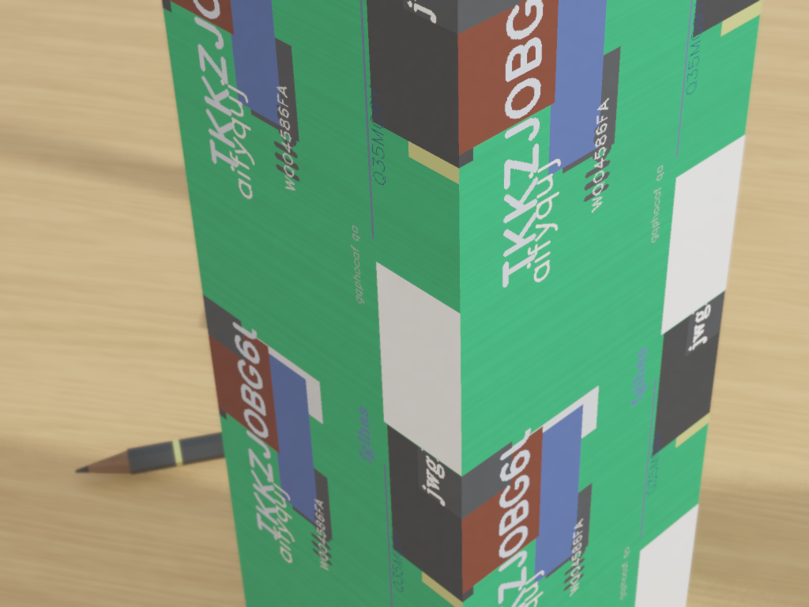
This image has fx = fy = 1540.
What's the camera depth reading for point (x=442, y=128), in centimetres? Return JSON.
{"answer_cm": 22.4}
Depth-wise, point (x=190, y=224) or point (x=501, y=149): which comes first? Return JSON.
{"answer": "point (x=501, y=149)"}
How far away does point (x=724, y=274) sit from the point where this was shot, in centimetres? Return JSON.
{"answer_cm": 29.9}
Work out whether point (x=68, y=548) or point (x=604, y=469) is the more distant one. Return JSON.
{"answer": "point (x=68, y=548)"}
